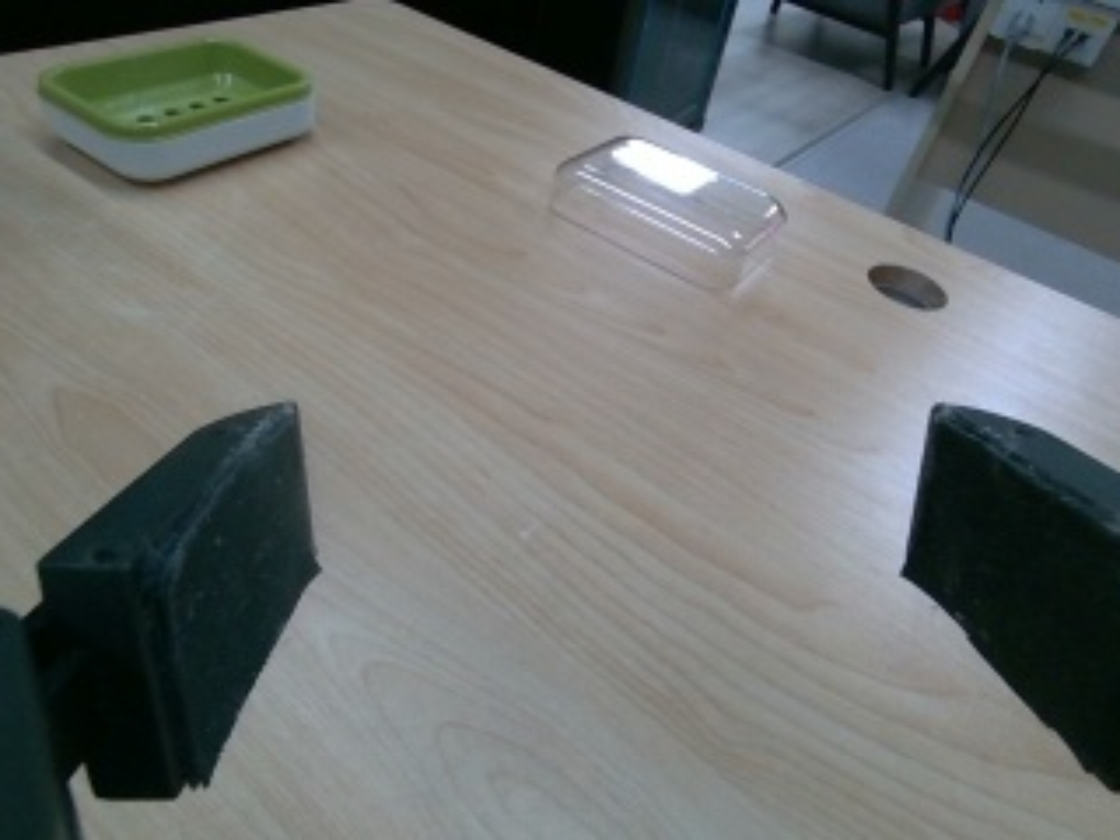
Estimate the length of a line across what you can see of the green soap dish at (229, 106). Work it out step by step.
Physical size: about 13.7 cm
Edge pixels: (57, 132), (308, 85)
Apparent size = sqrt((308 - 57)^2 + (132 - 85)^2) = 255 px
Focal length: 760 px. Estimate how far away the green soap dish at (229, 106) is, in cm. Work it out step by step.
Distance = focal length * physical size / apparent size = 760 * 13.7 / 255 = 40.8 cm
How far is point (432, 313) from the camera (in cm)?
37.2
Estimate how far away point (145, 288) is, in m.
0.35
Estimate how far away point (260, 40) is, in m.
0.63
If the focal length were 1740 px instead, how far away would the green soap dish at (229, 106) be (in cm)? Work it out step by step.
Distance = focal length * physical size / apparent size = 1740 * 13.7 / 255 = 93.5 cm
